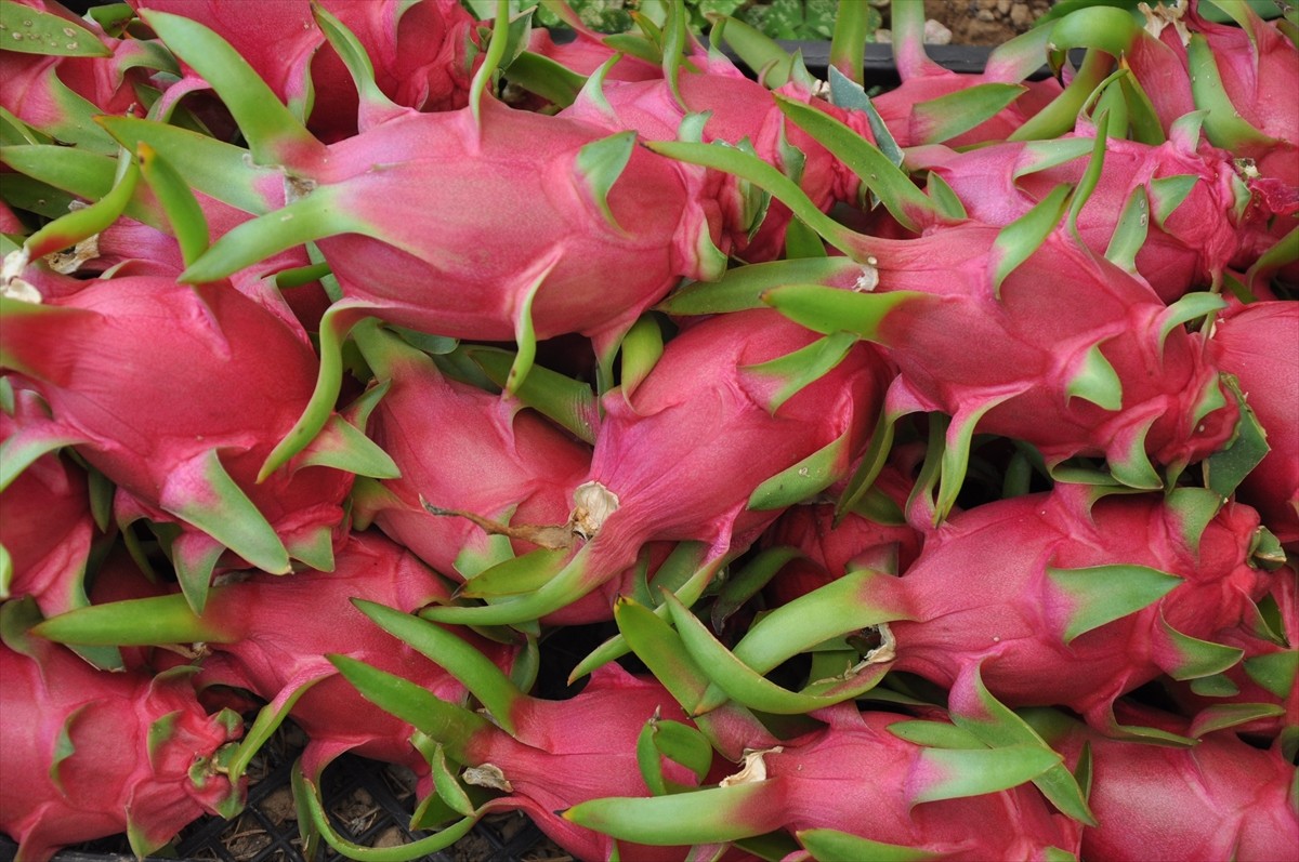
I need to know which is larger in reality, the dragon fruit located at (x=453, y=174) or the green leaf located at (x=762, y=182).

the dragon fruit

